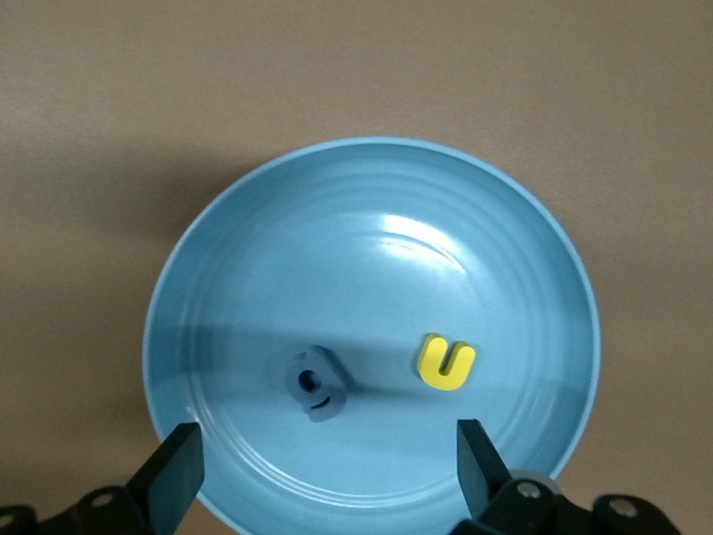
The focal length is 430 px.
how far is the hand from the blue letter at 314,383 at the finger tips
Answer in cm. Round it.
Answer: 4 cm.
